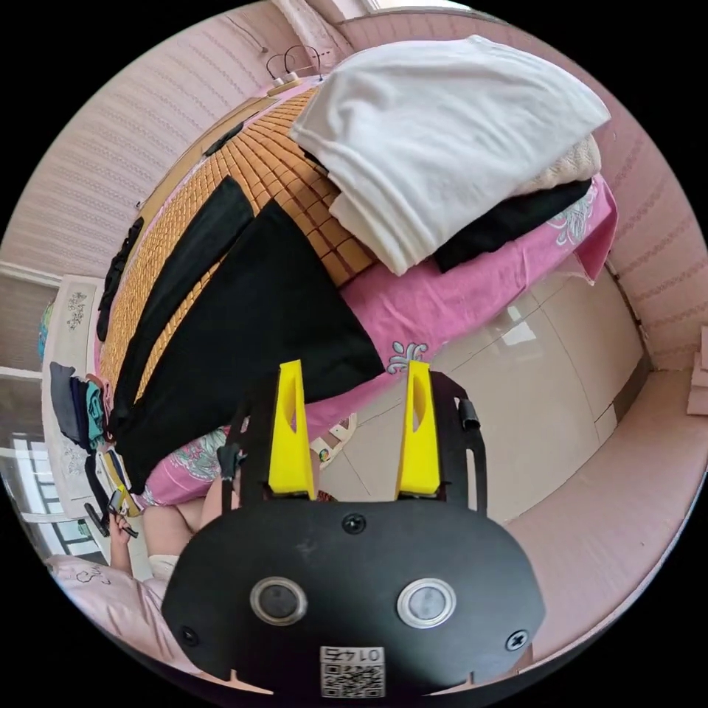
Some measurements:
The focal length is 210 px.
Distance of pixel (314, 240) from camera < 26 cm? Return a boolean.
True
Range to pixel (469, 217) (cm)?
9.9
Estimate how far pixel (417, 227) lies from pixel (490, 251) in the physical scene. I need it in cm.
7.2
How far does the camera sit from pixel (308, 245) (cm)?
18.2
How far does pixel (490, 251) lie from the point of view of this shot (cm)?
12.5
